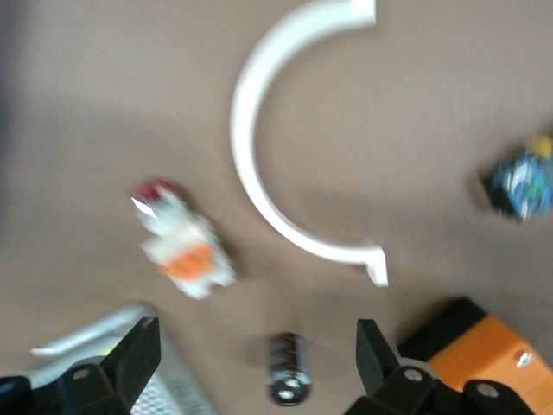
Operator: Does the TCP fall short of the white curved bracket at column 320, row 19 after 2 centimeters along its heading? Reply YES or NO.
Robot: YES
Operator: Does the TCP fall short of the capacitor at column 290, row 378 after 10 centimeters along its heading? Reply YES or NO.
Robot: NO
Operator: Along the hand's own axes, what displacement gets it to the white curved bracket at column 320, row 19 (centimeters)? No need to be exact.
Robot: The hand-frame displacement from the fingertips to the white curved bracket at column 320, row 19 is 3 centimeters right, 17 centimeters up and 4 centimeters forward.
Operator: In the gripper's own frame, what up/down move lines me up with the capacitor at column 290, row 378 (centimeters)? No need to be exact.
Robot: The gripper's vertical error to the capacitor at column 290, row 378, expressed in its own frame, is 5 centimeters down.
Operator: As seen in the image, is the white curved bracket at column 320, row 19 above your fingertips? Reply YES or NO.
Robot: YES.
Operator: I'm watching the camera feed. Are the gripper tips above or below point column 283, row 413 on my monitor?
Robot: The gripper tips appear above point column 283, row 413 in the photo.
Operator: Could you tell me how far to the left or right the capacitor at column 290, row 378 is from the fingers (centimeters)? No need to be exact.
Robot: I'd say 2 centimeters right.
